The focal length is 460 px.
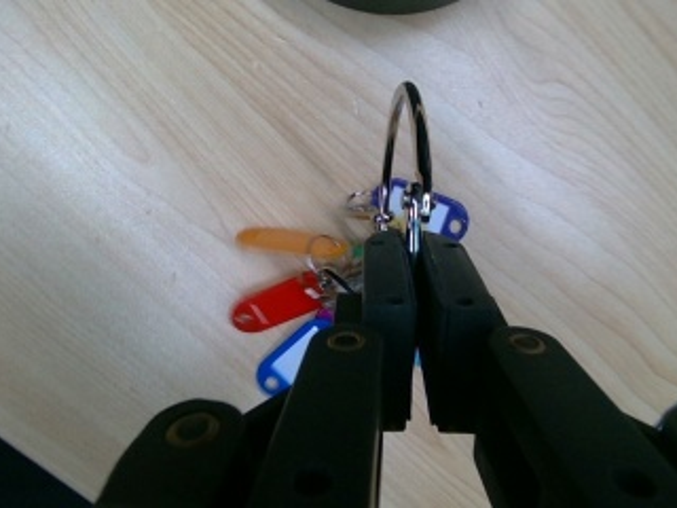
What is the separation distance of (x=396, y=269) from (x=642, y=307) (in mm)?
202

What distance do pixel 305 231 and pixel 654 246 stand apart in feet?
0.58

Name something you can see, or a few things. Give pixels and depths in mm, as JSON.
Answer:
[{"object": "coloured tags", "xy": [276, 303], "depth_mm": 208}]

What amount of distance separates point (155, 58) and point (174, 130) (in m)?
0.03

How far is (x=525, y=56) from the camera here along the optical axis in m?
0.21

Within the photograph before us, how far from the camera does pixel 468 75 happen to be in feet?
0.67

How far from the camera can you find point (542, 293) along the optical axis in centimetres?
22.4

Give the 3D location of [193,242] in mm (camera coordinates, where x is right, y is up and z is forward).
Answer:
(-63, 5, 208)

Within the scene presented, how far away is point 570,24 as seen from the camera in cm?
20.5

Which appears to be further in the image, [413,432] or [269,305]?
[413,432]

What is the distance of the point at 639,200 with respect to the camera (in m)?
0.22

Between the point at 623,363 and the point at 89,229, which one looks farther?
the point at 623,363

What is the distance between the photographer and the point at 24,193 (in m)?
0.20

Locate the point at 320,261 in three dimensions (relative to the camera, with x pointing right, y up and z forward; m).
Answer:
(-0.008, -0.003, 0.211)

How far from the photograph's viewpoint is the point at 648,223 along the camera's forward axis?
22.2cm

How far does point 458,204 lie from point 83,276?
0.556 ft

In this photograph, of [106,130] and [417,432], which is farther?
[417,432]

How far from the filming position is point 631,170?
217 mm
